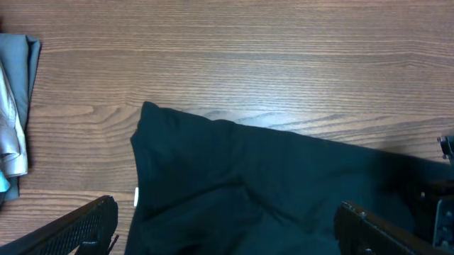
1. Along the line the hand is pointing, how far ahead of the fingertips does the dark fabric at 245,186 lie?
about 18.7 cm
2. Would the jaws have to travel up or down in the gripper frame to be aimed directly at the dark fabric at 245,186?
down
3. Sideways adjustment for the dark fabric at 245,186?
right by 2.5 cm
